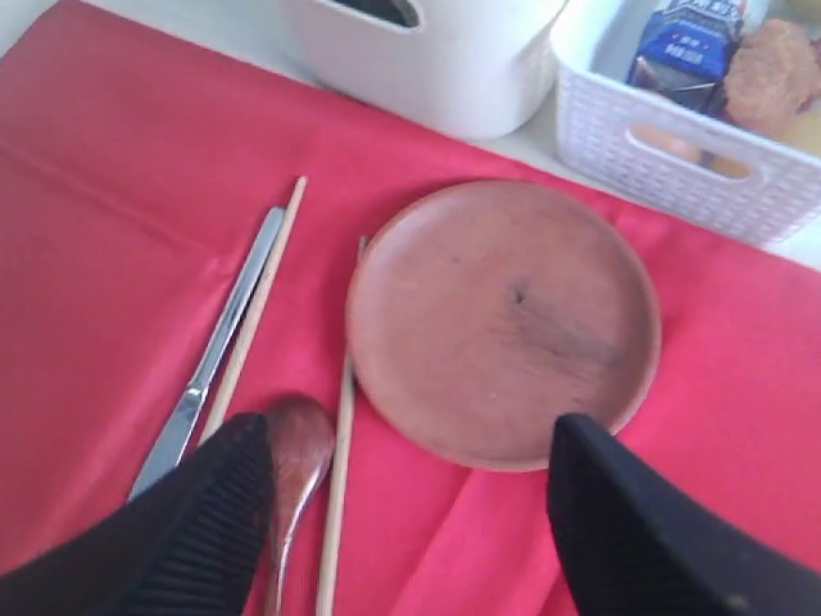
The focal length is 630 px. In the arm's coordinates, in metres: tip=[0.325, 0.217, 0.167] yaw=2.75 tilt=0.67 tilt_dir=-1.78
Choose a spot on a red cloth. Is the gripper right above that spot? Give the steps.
Red cloth: at (149, 148)
Spot straight below the gripper: (460, 471)
Offset right in the picture ≈ -0.181 m
Offset up in the picture ≈ 0.183 m
Picture right, in the arm's axes = (cos(yaw), sin(yaw)) = (cos(2.75), sin(2.75)) = (-0.924, 0.382)
Picture up, in the arm's axes = (-sin(yaw), cos(yaw)) = (-0.382, -0.924)
Move = offset right × picture right + offset up × picture up = -0.181 × (-0.924, 0.382) + 0.183 × (-0.382, -0.924) = (0.097, -0.238) m
Target = tip + move = (0.325, 0.217) + (0.097, -0.238) = (0.422, -0.021) m
Length of the move = √(0.097² + (-0.238)²) = 0.257 m
Lined up (within 0.02 m)? 0.257 ≥ 0.02, so no
